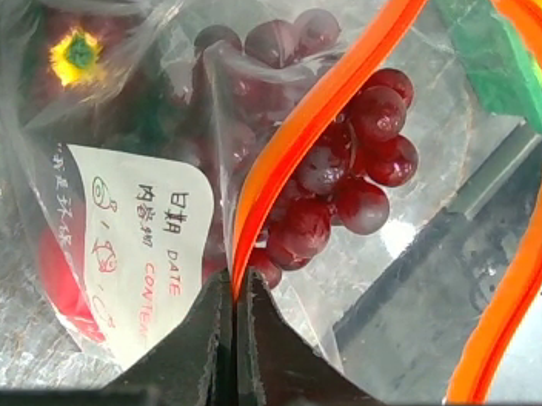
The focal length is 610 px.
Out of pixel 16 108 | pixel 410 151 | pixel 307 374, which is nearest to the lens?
pixel 307 374

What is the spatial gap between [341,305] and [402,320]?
6.3 centimetres

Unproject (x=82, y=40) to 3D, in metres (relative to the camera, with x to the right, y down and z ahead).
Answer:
(-0.080, -0.069, 0.253)

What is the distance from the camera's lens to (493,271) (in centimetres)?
50.8

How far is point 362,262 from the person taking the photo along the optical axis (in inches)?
17.30

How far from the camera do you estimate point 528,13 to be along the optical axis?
0.620 feet

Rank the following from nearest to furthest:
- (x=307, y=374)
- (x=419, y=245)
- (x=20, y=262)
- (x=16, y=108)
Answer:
(x=307, y=374)
(x=16, y=108)
(x=20, y=262)
(x=419, y=245)

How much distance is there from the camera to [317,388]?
8.1 cm

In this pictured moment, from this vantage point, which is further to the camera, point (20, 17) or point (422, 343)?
point (422, 343)

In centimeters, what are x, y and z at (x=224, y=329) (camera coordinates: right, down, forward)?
(-0.8, 2.2, 10.6)

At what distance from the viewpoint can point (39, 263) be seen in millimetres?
306

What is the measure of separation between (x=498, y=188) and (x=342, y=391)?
454 millimetres

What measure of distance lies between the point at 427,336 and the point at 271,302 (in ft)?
1.278

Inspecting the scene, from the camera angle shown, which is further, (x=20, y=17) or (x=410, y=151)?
(x=20, y=17)

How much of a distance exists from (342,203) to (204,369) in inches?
6.17

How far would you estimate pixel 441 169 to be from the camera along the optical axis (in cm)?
47.0

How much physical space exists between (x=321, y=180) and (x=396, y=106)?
0.128ft

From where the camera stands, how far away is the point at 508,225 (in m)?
0.508

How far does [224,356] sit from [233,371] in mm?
11

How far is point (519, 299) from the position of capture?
20.2cm

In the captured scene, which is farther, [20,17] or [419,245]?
[419,245]

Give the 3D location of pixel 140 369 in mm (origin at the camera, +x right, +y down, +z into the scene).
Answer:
(-19, 24, 86)

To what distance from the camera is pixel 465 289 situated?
0.499 metres
